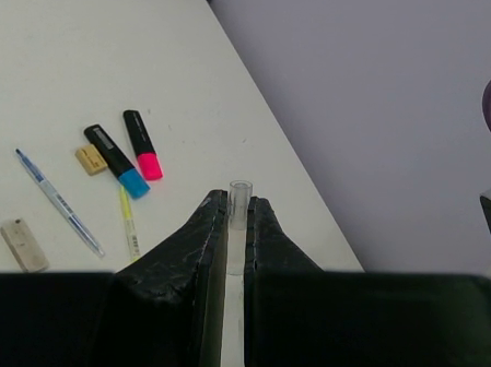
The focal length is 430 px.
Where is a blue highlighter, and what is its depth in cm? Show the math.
Pixel: (120, 165)
Opposite edges: (89, 127), (143, 194)
Size in the image = sqrt((143 - 89)^2 + (194 - 127)^2) = 86 px
True size ≈ 10.5 cm
Depth = focal length * true size / size in the image = 430 * 10.5 / 86 = 52.5 cm
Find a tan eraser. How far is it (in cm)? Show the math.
Pixel: (89, 156)
Opposite edges: (82, 147), (99, 171)
Size in the image = sqrt((99 - 82)^2 + (171 - 147)^2) = 29 px
True size ≈ 3.5 cm
Depth = focal length * true size / size in the image = 430 * 3.5 / 29 = 51.9 cm
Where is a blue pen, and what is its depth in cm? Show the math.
Pixel: (33, 170)
Opposite edges: (16, 149), (102, 255)
Size in the image = sqrt((102 - 16)^2 + (255 - 149)^2) = 136 px
True size ≈ 14.5 cm
Depth = focal length * true size / size in the image = 430 * 14.5 / 136 = 45.8 cm
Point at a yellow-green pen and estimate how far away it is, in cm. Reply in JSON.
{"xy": [130, 231], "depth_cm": 48.9}
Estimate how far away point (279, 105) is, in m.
0.875
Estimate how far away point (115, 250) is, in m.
0.467
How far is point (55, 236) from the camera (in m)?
0.432
